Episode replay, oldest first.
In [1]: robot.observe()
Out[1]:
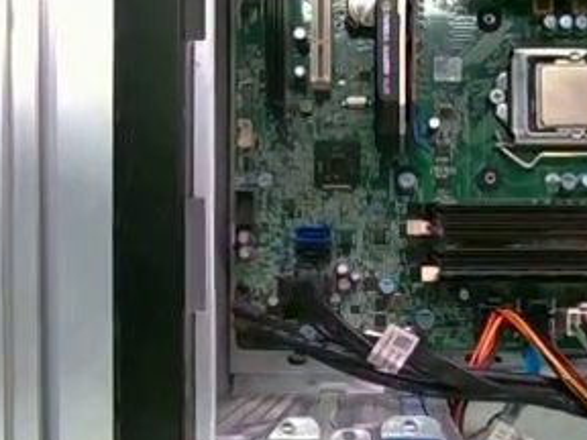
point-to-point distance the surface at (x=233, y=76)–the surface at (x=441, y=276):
0.135 meters
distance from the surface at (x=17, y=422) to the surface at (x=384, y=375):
0.197 meters
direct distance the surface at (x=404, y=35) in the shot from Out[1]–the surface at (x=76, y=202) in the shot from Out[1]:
0.188 meters
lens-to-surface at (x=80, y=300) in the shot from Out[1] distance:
0.406 meters
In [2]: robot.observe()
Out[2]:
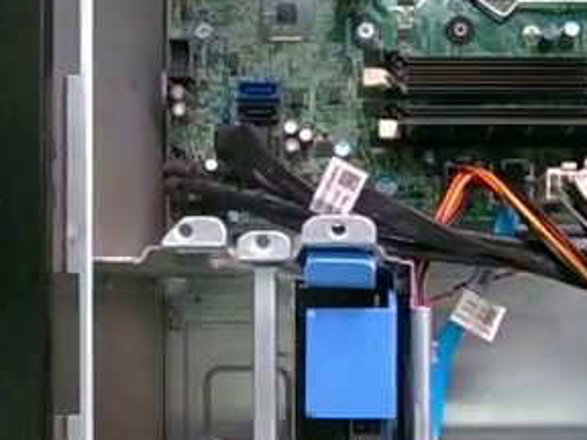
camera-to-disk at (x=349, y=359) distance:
0.188 meters
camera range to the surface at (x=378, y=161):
0.332 meters
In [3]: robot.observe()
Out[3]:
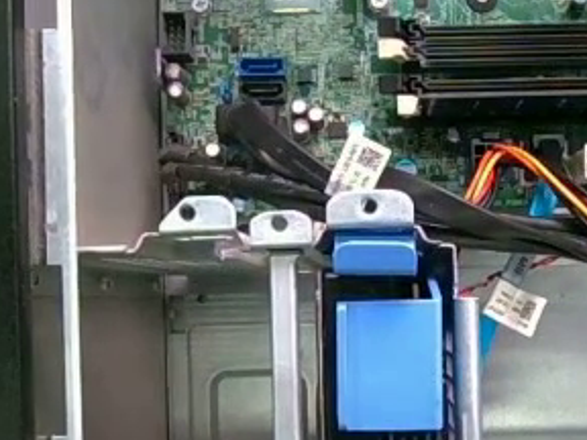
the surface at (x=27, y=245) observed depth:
0.152 meters
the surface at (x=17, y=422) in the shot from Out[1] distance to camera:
0.403 meters
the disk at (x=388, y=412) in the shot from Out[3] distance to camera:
0.156 meters
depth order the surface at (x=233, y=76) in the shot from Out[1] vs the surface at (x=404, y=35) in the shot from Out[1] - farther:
the surface at (x=233, y=76) in the shot from Out[1]
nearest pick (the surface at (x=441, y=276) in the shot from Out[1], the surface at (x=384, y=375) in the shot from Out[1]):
the surface at (x=384, y=375) in the shot from Out[1]
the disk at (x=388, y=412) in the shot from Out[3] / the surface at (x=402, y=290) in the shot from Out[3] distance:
0.025 meters
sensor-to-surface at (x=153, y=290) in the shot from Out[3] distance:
0.301 meters
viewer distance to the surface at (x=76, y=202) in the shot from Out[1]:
0.411 meters
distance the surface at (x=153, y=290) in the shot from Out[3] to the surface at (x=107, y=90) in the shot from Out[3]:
0.085 meters
